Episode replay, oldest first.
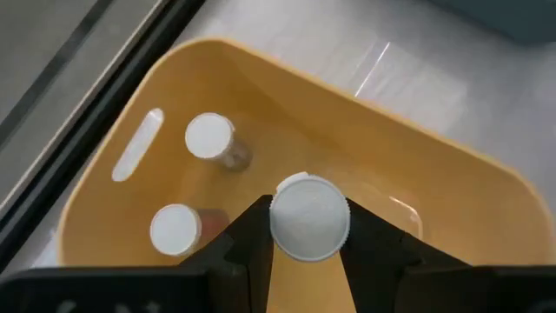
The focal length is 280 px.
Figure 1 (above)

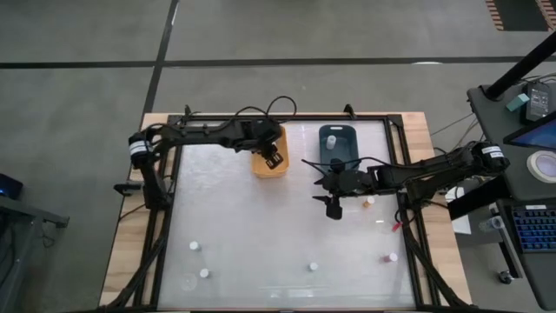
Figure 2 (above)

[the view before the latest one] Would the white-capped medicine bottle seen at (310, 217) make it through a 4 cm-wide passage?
Yes.

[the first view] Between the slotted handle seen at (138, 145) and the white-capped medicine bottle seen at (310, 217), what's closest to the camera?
The white-capped medicine bottle.

